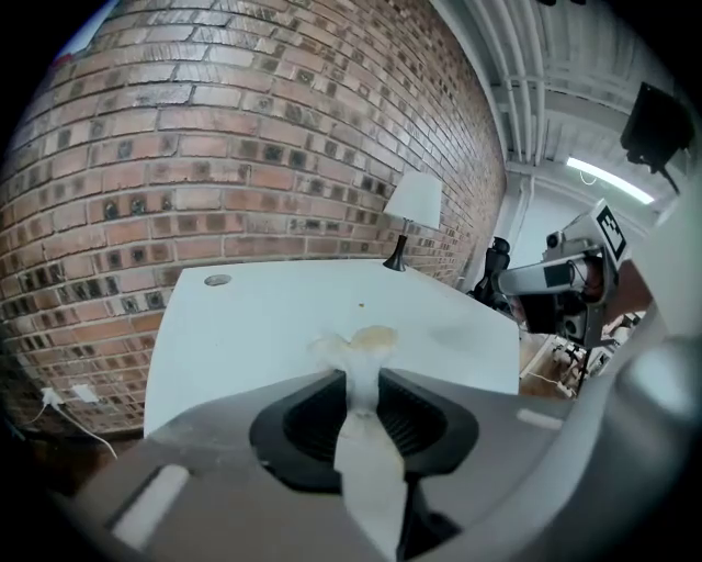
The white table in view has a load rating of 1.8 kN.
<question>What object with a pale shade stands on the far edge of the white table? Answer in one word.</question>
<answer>Lamp</answer>
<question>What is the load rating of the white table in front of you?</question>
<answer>The white table's load rating is 1.8 kN.</answer>
<question>Point [388, 318] is how far from the camera? Give it in cm. Number only.</question>
<answer>31.8</answer>
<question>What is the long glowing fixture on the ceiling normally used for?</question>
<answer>It is used to light up the room.</answer>
<question>Guess how far the stained tissue near [357, 352] is from the lens. Give it in cm. Number only.</question>
<answer>10.6</answer>
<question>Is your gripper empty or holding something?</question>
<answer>Holding something</answer>
<question>Measure how far the stained tissue near [357, 352] and point [479, 176] are from each other. Give it in cm. Number only.</question>
<answer>186.1</answer>
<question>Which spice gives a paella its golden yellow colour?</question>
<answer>Saffron</answer>
